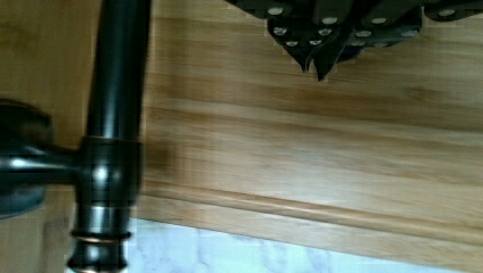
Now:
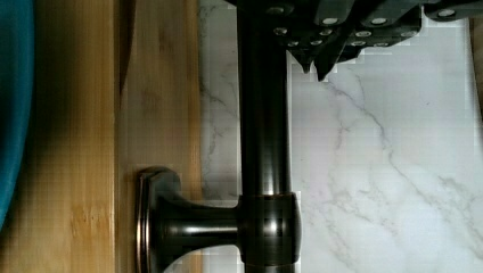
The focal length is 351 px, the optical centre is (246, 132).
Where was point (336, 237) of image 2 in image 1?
out of view
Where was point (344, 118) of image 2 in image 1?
out of view
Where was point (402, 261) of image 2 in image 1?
out of view
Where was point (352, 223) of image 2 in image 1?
out of view
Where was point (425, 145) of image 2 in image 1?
hidden
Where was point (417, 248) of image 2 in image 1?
out of view
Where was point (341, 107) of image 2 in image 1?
out of view
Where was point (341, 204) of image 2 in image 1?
out of view
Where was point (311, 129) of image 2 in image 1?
out of view
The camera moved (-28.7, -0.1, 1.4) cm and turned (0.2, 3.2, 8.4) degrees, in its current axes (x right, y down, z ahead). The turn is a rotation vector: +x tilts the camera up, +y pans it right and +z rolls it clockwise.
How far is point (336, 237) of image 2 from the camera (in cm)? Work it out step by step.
In image 1: out of view, so can't triangulate
Estimated depth ≈ 22.8 cm
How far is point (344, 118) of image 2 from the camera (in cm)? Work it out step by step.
In image 1: out of view, so can't triangulate
Estimated depth ≈ 23.3 cm
